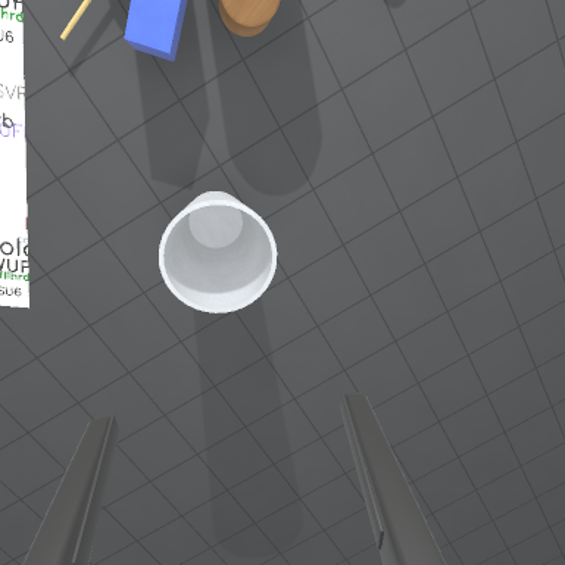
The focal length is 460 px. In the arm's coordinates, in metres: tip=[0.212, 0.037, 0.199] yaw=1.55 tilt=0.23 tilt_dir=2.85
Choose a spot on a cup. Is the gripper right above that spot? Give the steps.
Cup: at (217, 253)
Going straight down, the gripper lands at: (215, 221)
Gap right in the picture ≈ -0.002 m
Gap up in the picture ≈ -0.024 m
Picture right, in the arm's axes = (cos(yaw), sin(yaw)) = (cos(1.55), sin(1.55)) = (0.021, 1.000)
Picture up, in the arm's axes = (-sin(yaw), cos(yaw)) = (-1.000, 0.021)
Move = gap right × picture right + gap up × picture up = -0.002 × (0.021, 1.000) + (-0.024) × (-1.000, 0.021) = (0.024, -0.003) m
Target = tip + move = (0.212, 0.037) + (0.024, -0.003) = (0.236, 0.034) m
Length of the move = √(0.024² + (-0.003)²) = 0.024 m
Lined up (within 0.02 m)? 0.024 ≥ 0.02, so no
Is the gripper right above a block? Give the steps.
Block: at (155, 27)
Going straight down, the gripper lands at: (215, 221)
Gap right in the picture ≈ -0.024 m
Gap up in the picture ≈ 0.139 m
Picture right, in the arm's axes = (cos(yaw), sin(yaw)) = (cos(1.55), sin(1.55)) = (0.021, 1.000)
Picture up, in the arm's axes = (-sin(yaw), cos(yaw)) = (-1.000, 0.021)
Move = gap right × picture right + gap up × picture up = -0.024 × (0.021, 1.000) + 0.139 × (-1.000, 0.021) = (-0.140, -0.021) m
Target = tip + move = (0.212, 0.037) + (-0.140, -0.021) = (0.072, 0.016) m
Length of the move = √((-0.140)² + (-0.021)²) = 0.142 m
Lined up (within 0.02 m)? 0.142 ≥ 0.02, so no
